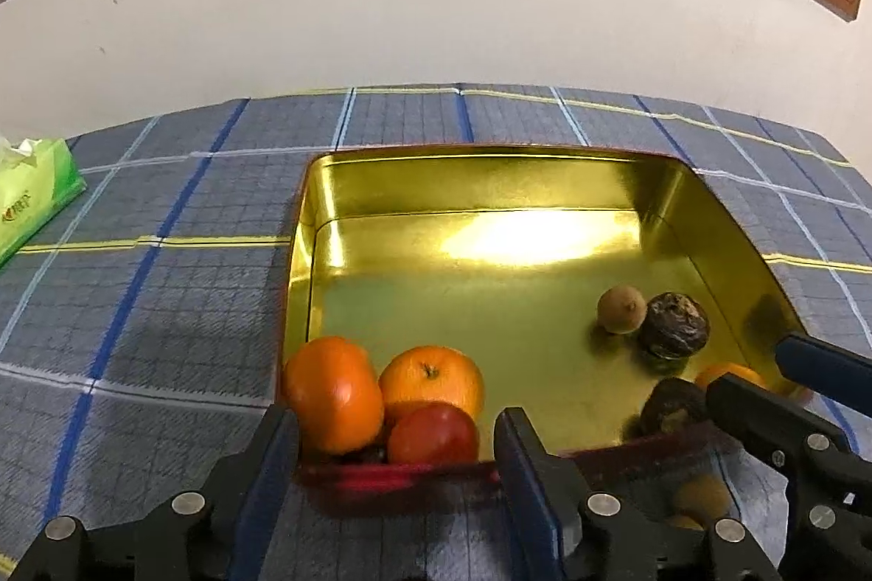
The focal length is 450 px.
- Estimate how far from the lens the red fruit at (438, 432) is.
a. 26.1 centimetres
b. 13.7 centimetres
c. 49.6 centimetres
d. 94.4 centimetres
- b
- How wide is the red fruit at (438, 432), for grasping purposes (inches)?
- 0.8 inches
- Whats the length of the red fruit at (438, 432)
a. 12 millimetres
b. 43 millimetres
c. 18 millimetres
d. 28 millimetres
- d
